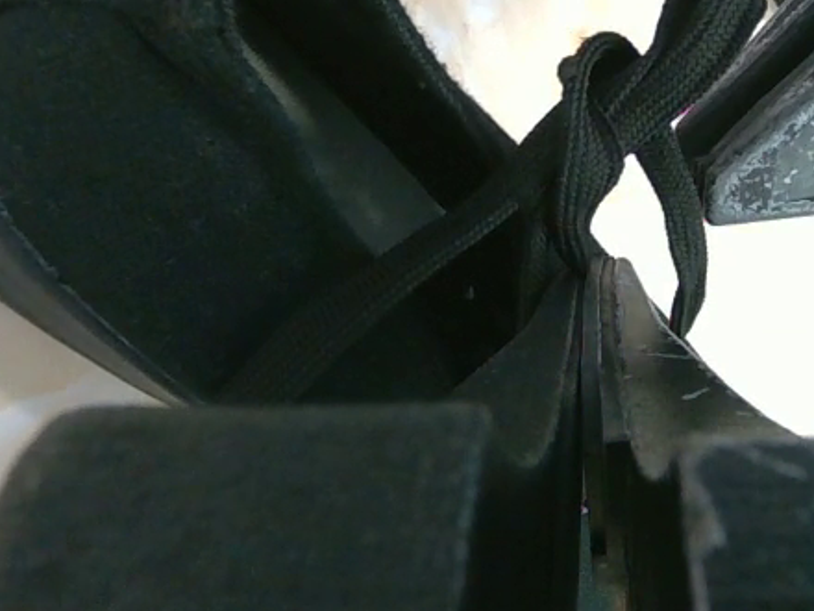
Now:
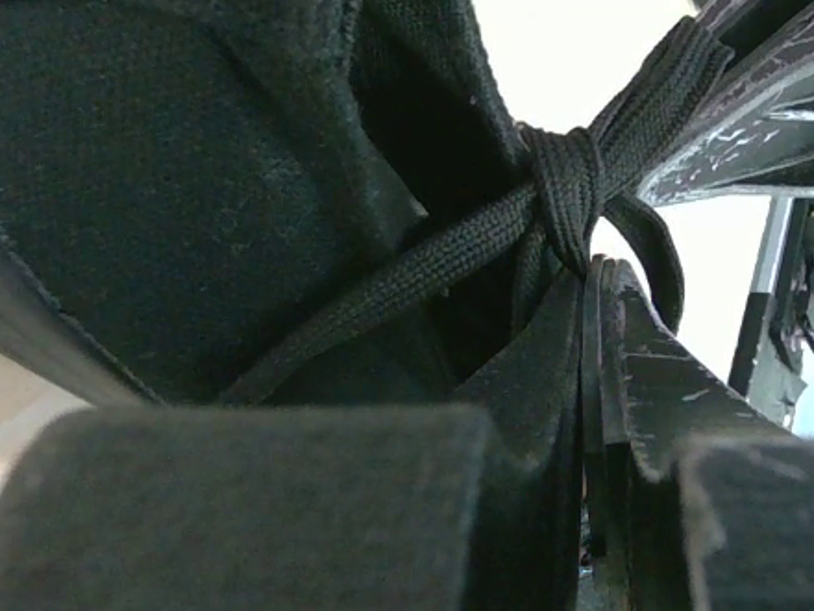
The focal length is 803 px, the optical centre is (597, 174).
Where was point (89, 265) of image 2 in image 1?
[72, 238]
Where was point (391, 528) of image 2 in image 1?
on the gripper
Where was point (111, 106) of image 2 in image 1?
[63, 90]
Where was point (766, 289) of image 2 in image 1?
out of view
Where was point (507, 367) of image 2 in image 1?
on the gripper
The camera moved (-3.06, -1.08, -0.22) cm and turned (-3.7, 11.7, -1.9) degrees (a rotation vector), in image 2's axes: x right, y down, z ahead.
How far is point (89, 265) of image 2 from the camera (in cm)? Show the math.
Match in image 1: (72, 238)
Lens distortion: small
Corrected for the turn = (72, 238) rotated by (3.7, -11.7, 1.9) degrees = (-202, 169)
Shift in x = -202 - 89 = -291 px
Pixels from centre = -202 - 597 = -799 px
Depth = (focal length * move right - pixels from centre * move ahead) / shift = (803 * (-3.06) - (-799) * (-0.22)) / (-291) = (-2457.18 - 175.78) / (-291) = -2632.96 / (-291) = 9.0 cm
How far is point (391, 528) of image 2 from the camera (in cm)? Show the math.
Match in image 1: it moves with the camera, so can't triangulate
Estimated depth ~ 3.2 cm
